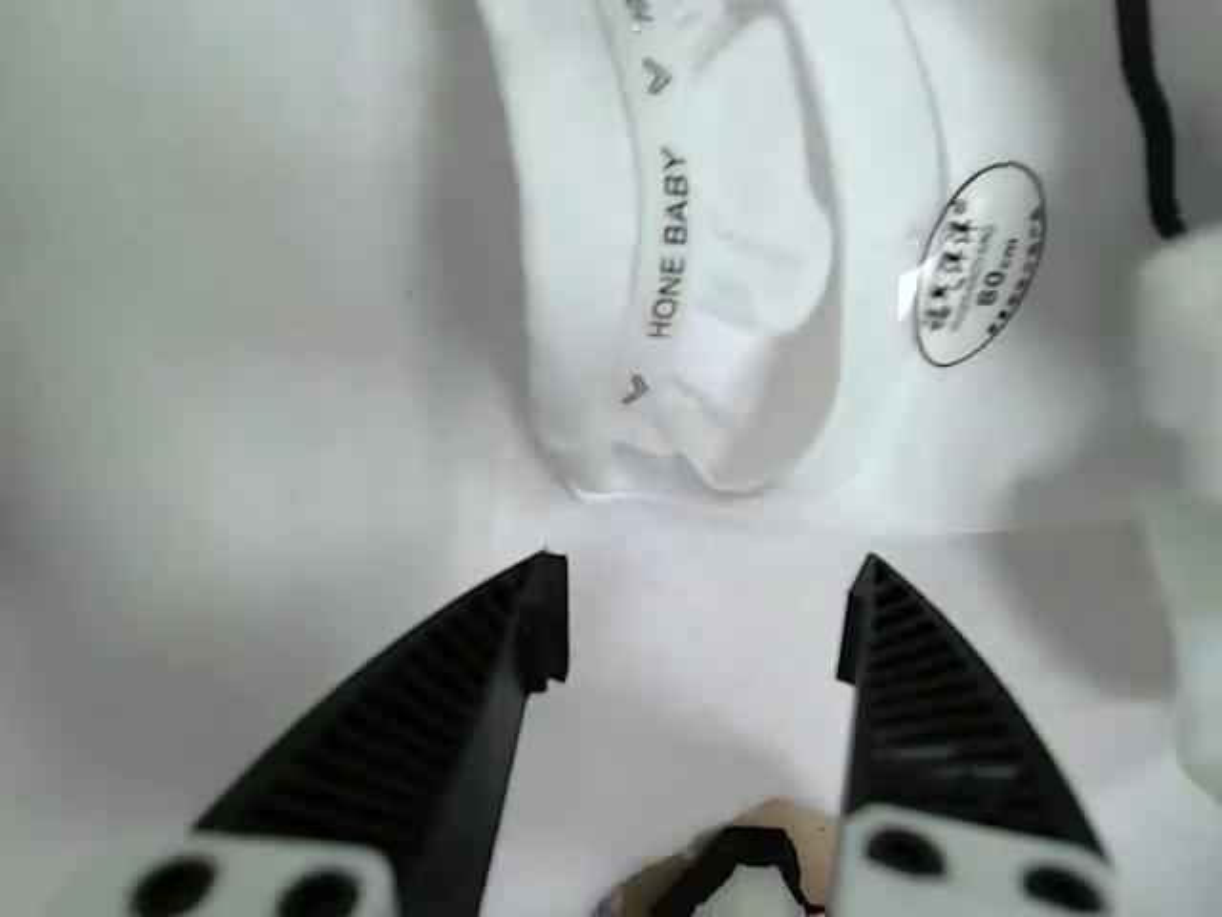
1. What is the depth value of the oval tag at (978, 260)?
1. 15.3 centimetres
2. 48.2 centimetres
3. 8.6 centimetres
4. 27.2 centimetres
1.
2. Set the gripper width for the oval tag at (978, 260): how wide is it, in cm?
2.0 centimetres
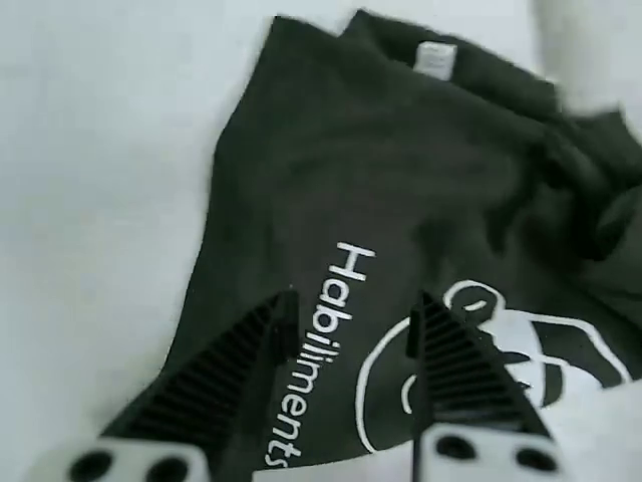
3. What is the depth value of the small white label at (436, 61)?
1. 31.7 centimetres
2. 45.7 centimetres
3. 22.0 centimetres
3.
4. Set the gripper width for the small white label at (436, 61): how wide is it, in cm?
1.8 centimetres
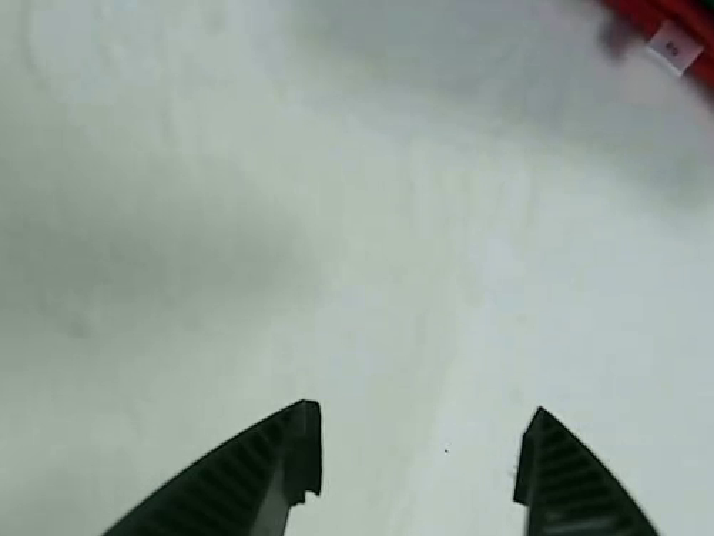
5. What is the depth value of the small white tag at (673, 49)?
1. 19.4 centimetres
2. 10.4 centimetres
1.
